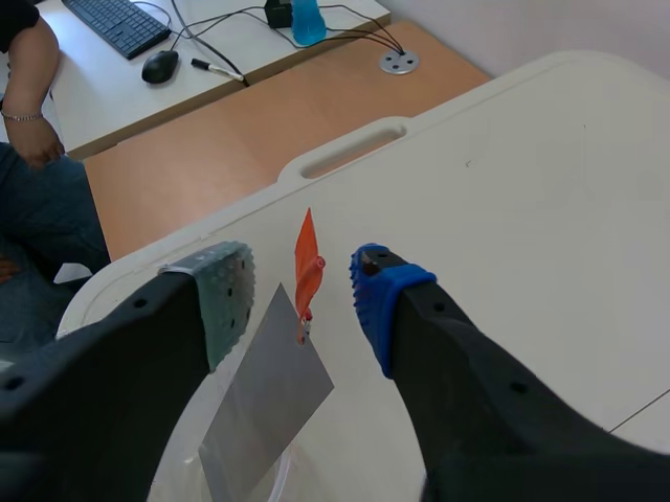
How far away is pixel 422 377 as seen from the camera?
7.9 cm

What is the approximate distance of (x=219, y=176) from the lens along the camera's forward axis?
0.665 metres

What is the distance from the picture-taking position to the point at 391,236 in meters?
0.303

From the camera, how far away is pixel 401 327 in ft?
0.287

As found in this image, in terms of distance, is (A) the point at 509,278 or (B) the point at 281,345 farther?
(A) the point at 509,278

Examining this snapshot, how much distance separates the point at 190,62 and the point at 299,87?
249mm

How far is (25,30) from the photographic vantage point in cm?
82.9

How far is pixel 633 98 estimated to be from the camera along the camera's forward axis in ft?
1.136

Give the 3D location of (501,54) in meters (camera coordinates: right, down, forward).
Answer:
(0.268, -0.324, 0.676)

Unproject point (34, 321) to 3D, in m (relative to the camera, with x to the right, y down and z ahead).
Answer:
(-0.616, 0.146, 0.810)

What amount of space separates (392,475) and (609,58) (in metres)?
0.406

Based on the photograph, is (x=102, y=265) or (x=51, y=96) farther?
(x=102, y=265)

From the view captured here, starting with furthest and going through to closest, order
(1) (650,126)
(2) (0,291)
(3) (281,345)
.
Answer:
(2) (0,291) > (1) (650,126) > (3) (281,345)

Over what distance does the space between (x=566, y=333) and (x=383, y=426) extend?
126 millimetres

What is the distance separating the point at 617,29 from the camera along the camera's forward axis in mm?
496

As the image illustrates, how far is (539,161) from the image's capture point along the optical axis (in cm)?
32.3

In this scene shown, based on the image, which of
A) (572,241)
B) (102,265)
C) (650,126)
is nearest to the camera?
(572,241)

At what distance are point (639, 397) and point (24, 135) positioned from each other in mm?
1012

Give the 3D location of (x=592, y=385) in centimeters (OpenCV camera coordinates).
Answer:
(14.4, 7.9, 23.3)

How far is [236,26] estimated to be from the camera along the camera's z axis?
2.852 feet

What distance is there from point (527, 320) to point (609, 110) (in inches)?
8.41

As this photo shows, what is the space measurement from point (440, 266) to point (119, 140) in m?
0.699

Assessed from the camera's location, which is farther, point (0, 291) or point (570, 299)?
point (0, 291)
